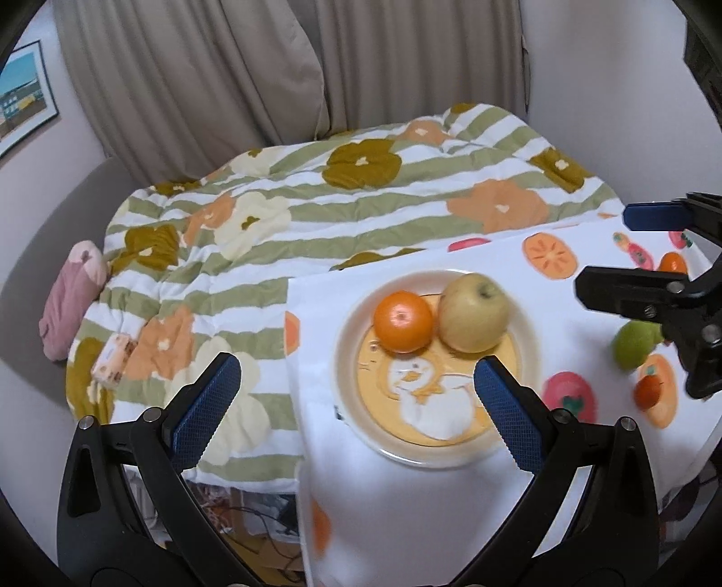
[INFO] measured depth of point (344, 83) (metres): 0.977
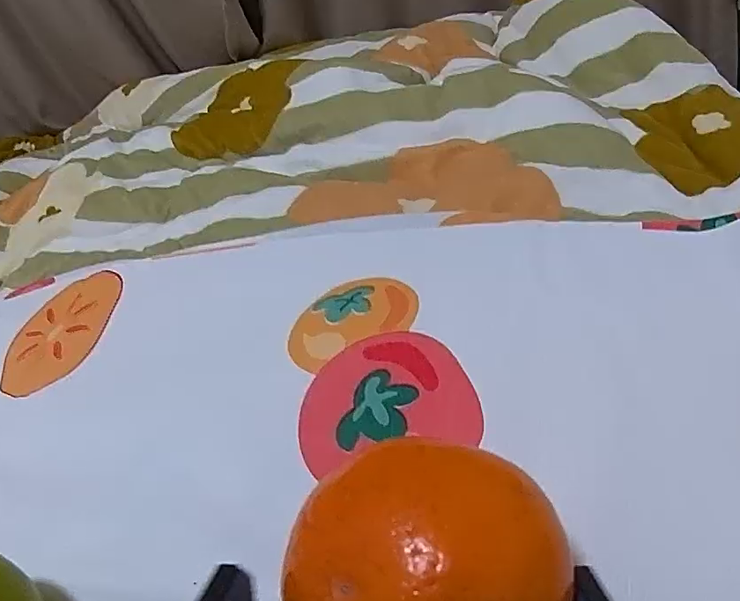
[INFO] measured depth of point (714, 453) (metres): 0.126
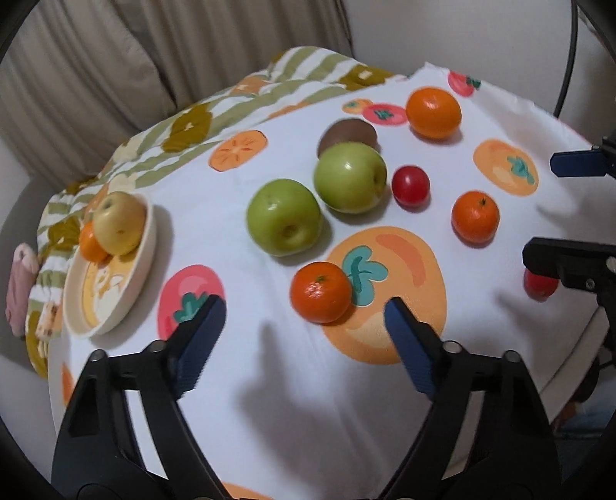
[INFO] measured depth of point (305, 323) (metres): 0.146
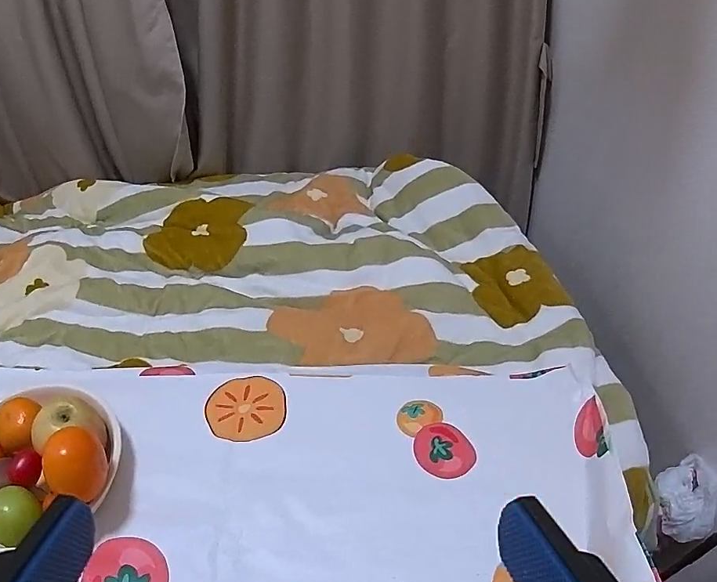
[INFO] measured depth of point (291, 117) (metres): 1.361
